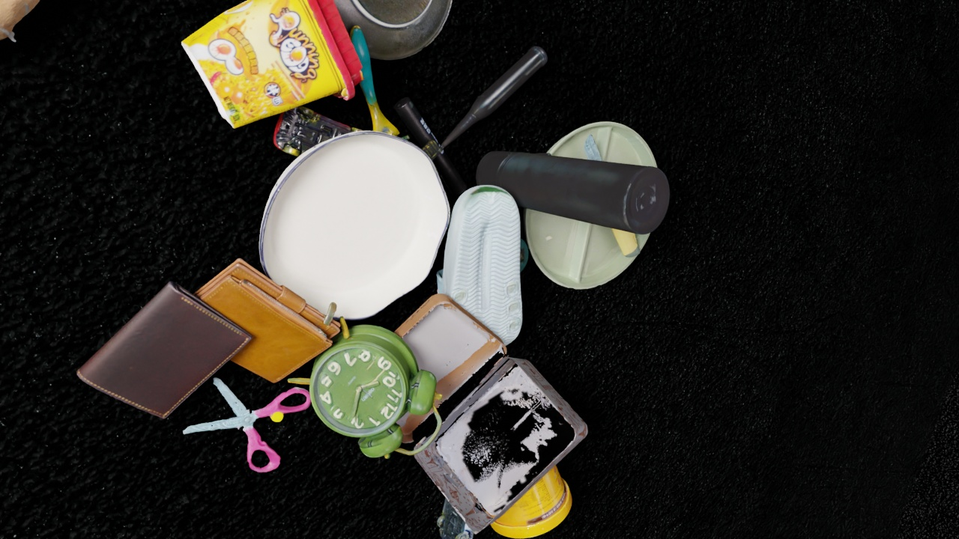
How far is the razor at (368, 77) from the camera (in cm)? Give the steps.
Edge pixels: (353, 26), (392, 135)
Real span across the line of sight ≈ 12.0 cm
Span in pixels = √((392 − 353)² + (135 − 26)²) = 116 px
Focal length ≈ 690 px
Depth = focal length × real span ÷ span in pixels = 690 × 12.0 ÷ 116 = 71.4 cm
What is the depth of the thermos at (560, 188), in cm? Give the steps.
Edge pixels: (477, 167), (668, 205)
Real span across the line of sight ≈ 21.7 cm
Span in pixels = √((668 − 477)² + (205 − 167)²) = 195 px
Depth = focal length × real span ÷ span in pixels = 690 × 21.7 ÷ 195 = 76.8 cm
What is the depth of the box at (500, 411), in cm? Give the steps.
Edge pixels: (408, 318), (553, 479)
Real span across the line of sight ≈ 25.8 cm
Span in pixels = √((553 − 408)² + (479 − 318)²) = 217 px
Depth = focal length × real span ÷ span in pixels = 690 × 25.8 ÷ 217 = 82.0 cm
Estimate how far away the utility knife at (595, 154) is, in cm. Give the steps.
Edge pixels: (585, 140), (635, 256)
Real span across the line of sight ≈ 17.0 cm
Span in pixels = √((635 − 585)² + (256 − 140)²) = 126 px
Depth = focal length × real span ÷ span in pixels = 690 × 17.0 ÷ 126 = 93.1 cm
